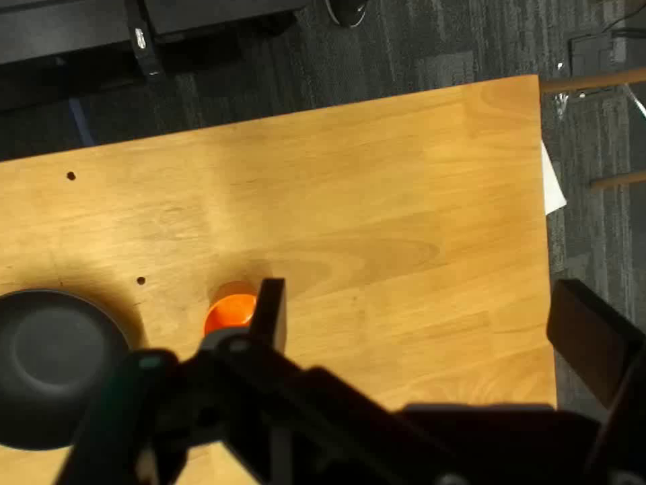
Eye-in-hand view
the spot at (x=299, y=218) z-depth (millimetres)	585
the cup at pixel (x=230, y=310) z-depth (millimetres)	544
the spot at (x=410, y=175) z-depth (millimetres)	604
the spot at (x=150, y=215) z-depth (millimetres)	546
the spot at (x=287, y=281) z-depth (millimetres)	597
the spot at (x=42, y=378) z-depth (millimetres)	554
